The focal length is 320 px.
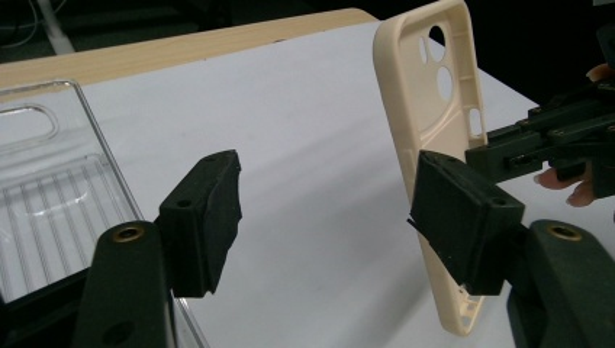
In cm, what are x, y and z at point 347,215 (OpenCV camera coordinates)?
(3.7, 3.7, 27.7)

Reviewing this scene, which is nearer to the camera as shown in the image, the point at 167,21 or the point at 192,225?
the point at 192,225

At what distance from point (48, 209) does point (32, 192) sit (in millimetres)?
22

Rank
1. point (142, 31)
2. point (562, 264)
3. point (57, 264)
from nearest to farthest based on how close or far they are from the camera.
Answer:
point (562, 264)
point (57, 264)
point (142, 31)

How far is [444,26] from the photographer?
0.16 metres

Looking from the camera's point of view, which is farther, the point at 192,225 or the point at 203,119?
the point at 203,119

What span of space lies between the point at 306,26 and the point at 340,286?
0.46 m

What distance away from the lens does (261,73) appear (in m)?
0.39

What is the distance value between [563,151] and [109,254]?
0.701 feet

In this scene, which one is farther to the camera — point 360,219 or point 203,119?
point 203,119

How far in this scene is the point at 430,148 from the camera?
0.16 meters

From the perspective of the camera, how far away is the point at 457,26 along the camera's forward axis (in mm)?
163

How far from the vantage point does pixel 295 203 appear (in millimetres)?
273

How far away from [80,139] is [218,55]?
0.22m

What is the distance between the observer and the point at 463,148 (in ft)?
0.60

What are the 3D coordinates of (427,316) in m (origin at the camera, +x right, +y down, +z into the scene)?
(0.090, 0.106, 0.230)

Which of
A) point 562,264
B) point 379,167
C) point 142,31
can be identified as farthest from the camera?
point 142,31

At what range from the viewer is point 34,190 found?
0.767 ft

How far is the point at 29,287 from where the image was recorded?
0.629ft

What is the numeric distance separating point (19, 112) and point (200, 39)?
24.7 centimetres

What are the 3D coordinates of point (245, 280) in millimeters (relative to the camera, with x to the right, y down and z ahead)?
(-42, 76, 222)

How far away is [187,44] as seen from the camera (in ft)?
1.44

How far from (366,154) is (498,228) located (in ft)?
0.87
